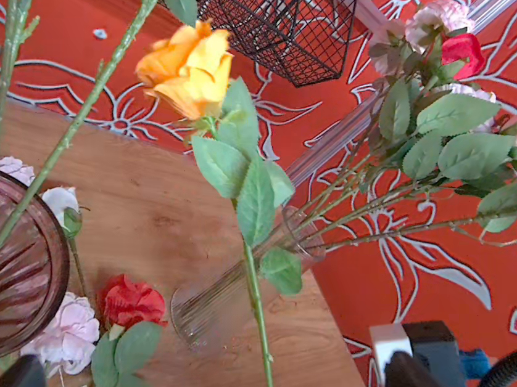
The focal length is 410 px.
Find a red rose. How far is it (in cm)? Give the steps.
Pixel: (130, 301)
Opposite edges: (100, 295), (165, 311)
Apparent size = sqrt((165 - 100)**2 + (311 - 295)**2) = 67 px
Actual size ~ 7.5 cm
Distance from the camera = focal length * actual size / apparent size = 410 * 7.5 / 67 = 45.9 cm
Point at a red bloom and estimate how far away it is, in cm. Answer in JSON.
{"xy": [459, 49], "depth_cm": 46.0}
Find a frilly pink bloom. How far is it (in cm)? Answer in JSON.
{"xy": [64, 344], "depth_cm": 37.5}
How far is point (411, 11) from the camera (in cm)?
74.6
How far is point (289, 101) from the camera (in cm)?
82.6
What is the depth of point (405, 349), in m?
0.24
